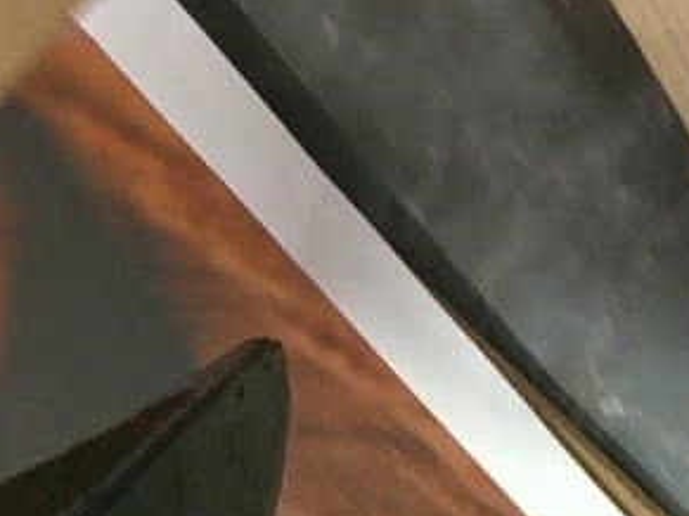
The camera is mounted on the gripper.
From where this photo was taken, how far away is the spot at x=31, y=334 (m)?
roughly 0.205m
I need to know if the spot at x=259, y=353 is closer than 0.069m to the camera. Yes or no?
no
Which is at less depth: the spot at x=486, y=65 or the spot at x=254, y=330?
the spot at x=486, y=65
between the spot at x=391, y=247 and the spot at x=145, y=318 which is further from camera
the spot at x=145, y=318
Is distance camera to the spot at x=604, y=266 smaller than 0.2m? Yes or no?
yes
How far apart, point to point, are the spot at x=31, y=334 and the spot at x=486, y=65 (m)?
roughly 0.110m
